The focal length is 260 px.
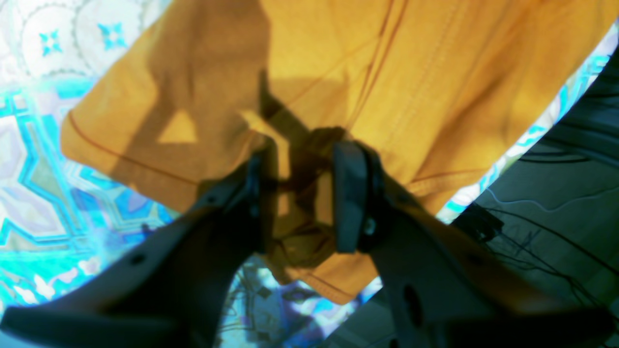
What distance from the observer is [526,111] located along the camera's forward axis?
127 millimetres

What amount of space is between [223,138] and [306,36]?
0.06m

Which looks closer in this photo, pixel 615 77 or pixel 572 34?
pixel 572 34

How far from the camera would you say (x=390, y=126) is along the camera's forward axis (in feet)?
0.43

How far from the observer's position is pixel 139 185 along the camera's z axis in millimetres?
132

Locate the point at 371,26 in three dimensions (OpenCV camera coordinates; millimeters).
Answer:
(25, -67, 116)

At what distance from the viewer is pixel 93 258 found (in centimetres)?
15.3

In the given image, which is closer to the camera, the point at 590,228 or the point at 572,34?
the point at 572,34

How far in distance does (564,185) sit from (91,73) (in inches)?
55.25

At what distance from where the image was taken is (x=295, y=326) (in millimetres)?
180

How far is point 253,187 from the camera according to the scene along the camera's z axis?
0.09m

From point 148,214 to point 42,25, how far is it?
0.10 meters

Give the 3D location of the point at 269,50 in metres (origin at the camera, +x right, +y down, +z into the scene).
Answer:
(-0.020, -0.056, 0.117)

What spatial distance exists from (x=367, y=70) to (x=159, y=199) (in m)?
0.12

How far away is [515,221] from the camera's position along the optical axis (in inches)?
41.23

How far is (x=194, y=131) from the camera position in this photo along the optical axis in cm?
12.2

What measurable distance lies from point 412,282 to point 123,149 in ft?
0.44

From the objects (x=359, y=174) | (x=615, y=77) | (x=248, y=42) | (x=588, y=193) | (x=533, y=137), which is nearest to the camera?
(x=359, y=174)

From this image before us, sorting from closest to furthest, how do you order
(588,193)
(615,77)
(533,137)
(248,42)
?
(248,42) → (533,137) → (615,77) → (588,193)

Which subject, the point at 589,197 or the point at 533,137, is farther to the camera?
the point at 589,197

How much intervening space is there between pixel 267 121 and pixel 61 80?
0.09 meters

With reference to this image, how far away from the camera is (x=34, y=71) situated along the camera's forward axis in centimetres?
11.5

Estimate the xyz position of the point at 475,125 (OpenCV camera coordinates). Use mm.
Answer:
(80, -25, 130)
